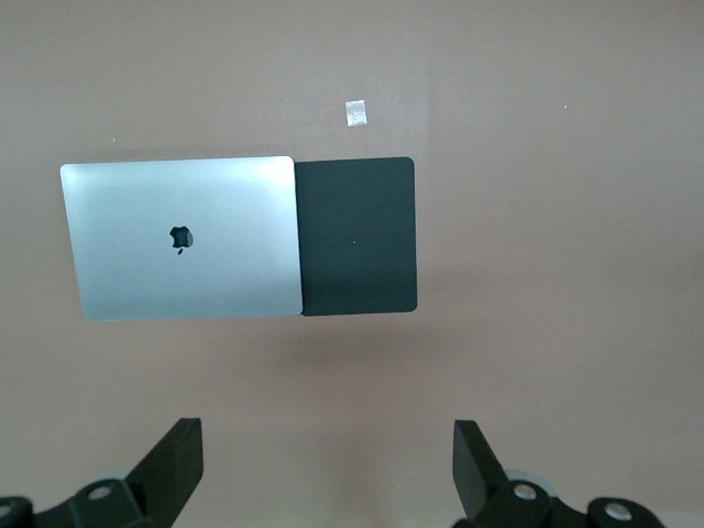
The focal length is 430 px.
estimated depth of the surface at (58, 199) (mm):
559
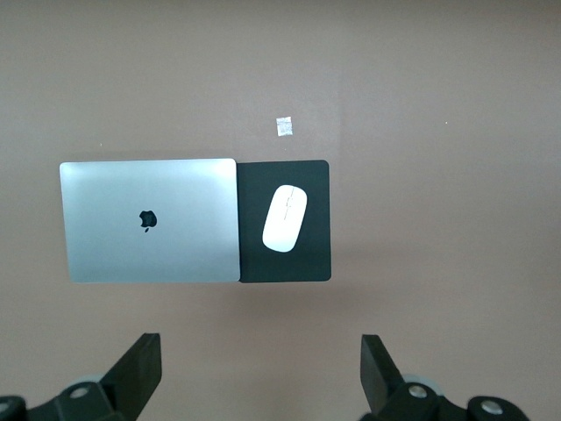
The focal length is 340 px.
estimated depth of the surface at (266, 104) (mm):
556
